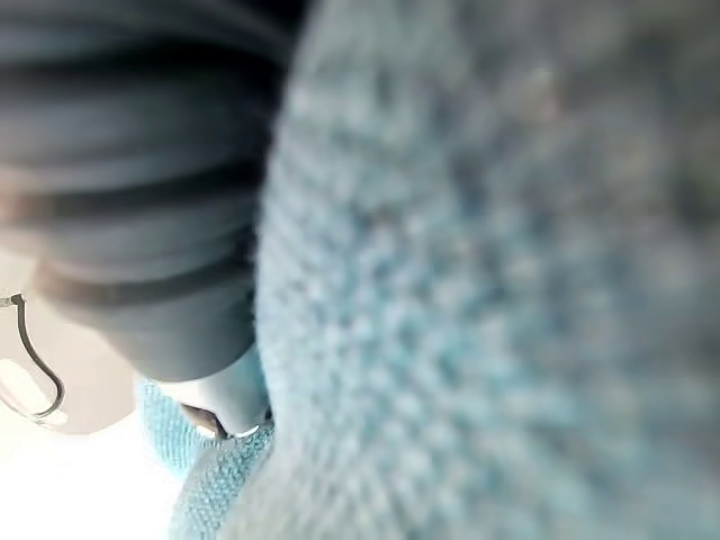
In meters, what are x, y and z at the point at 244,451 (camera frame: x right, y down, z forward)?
(-0.028, 0.044, 0.089)

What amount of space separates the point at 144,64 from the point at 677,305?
6.0 centimetres

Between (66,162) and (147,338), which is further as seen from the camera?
(147,338)

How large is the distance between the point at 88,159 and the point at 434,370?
5.3 cm

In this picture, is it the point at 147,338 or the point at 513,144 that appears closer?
the point at 513,144

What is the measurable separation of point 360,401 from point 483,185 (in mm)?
32

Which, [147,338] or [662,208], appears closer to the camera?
[662,208]

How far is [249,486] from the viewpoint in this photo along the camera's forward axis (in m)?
0.075

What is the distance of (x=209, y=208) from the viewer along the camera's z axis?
53 millimetres

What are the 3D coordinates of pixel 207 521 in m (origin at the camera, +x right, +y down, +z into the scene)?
(-0.039, 0.064, 0.091)

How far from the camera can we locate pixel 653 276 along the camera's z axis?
0.096ft

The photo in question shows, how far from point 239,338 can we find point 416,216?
58mm

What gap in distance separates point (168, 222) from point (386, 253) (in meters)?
0.035

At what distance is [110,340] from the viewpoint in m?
0.072

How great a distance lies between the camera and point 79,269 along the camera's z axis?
0.057 metres

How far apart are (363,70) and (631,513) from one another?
0.167 ft

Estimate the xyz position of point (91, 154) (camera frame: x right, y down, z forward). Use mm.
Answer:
(-34, -17, 45)

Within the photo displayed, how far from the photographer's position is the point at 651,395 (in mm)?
29

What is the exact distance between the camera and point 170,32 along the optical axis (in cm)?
3.8

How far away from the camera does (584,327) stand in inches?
1.27

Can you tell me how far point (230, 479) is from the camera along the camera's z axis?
88 millimetres
